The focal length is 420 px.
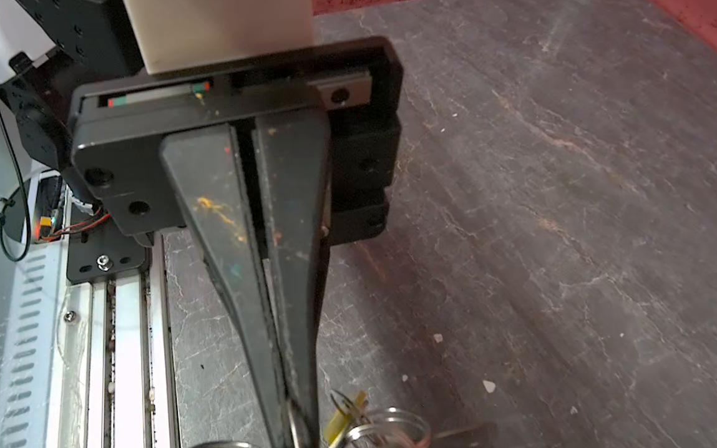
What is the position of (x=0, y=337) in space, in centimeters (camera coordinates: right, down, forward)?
(-29.5, 8.8, 30.5)

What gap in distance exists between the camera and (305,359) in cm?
9.8

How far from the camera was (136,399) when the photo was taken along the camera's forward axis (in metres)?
0.294

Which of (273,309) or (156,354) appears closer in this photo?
(273,309)

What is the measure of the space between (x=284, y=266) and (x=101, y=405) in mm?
281

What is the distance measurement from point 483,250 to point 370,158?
10.93 inches

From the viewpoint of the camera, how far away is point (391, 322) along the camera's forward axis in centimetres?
35.4

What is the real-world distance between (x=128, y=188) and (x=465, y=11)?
2.042 feet

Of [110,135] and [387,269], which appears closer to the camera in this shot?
[110,135]

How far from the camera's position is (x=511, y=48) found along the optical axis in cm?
59.2

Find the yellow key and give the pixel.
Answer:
(344, 417)

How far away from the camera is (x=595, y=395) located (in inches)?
13.35

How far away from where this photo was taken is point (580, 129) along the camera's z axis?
0.511 metres

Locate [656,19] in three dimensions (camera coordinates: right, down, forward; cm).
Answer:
(40.0, -26.0, 65.6)

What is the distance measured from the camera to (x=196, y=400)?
0.299m

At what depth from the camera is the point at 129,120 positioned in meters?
0.114

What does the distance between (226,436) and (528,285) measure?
27.6cm

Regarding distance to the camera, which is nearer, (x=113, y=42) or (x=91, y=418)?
(x=113, y=42)
